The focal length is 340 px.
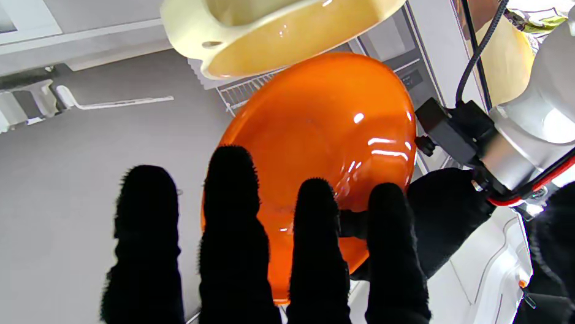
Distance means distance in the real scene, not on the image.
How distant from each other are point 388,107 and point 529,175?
102 mm

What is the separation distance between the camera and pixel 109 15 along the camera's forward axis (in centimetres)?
45.7

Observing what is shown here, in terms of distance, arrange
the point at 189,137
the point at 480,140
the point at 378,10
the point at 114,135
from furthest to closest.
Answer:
the point at 189,137, the point at 114,135, the point at 480,140, the point at 378,10

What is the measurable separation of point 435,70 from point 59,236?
1143mm

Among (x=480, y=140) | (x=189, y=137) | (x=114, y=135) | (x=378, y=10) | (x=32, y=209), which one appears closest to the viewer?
(x=378, y=10)

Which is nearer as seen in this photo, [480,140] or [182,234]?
[480,140]

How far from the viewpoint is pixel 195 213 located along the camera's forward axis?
456 mm

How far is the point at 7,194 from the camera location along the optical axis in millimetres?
352

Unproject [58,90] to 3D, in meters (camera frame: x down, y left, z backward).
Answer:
(-0.084, 0.270, -0.401)

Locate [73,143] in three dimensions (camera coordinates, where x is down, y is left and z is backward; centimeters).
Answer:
(-2.2, 25.0, -39.6)

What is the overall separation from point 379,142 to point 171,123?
31.2 centimetres

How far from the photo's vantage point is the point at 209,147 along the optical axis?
1.595ft

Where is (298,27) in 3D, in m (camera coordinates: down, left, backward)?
(-0.088, -0.008, -0.223)

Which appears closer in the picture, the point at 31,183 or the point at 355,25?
the point at 355,25

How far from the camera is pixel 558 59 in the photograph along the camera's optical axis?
0.217 m

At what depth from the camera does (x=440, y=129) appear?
22.5cm

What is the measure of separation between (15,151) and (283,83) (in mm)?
329

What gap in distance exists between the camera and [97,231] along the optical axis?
38.9 cm

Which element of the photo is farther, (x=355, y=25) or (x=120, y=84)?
(x=120, y=84)

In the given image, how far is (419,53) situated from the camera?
108.0cm

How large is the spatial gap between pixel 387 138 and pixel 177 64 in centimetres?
35.4

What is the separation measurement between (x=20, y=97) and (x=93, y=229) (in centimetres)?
16.7

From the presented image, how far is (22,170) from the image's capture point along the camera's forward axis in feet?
1.195
